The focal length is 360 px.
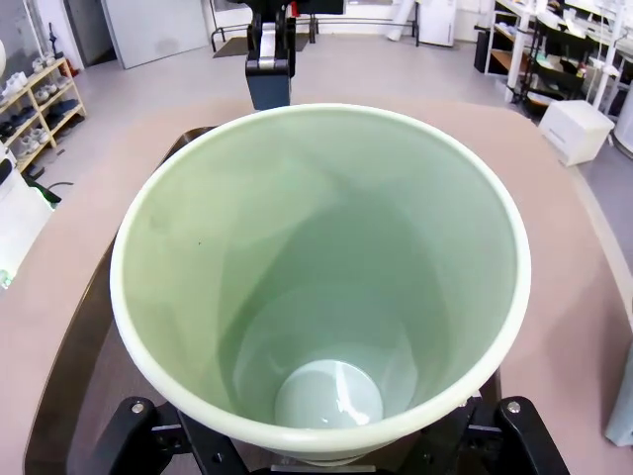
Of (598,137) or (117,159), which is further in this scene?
(598,137)

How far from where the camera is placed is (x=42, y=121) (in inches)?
81.41

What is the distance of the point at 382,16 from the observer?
303.4cm

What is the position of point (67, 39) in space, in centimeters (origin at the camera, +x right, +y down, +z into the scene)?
(-328.2, -267.8, 324.1)

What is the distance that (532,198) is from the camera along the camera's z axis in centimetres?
31.3

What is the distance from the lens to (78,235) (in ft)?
1.037

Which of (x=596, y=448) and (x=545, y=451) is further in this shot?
(x=596, y=448)

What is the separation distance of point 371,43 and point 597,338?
11.499 ft

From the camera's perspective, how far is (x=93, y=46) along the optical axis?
145.81 inches

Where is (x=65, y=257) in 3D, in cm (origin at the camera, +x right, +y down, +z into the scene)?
(-25.6, 1.2, 29.6)

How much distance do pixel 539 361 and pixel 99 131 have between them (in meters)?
2.983

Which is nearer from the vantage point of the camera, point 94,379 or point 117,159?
point 94,379

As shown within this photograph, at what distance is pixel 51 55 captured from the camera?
83.05 inches

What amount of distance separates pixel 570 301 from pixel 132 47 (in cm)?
426.5

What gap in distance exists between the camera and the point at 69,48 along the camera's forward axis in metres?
3.357

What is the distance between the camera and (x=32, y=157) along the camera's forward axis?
6.763 feet

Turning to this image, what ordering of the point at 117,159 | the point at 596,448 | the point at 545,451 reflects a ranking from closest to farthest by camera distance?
the point at 545,451 < the point at 596,448 < the point at 117,159

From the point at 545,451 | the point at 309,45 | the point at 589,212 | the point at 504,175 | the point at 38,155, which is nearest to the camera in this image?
the point at 545,451

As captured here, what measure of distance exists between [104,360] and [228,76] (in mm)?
2919

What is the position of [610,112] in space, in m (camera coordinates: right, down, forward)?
(2.343, -1.083, 2.078)

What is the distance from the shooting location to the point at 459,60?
2754 mm

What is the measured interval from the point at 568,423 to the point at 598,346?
2.76 inches

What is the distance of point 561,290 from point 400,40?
359.1cm
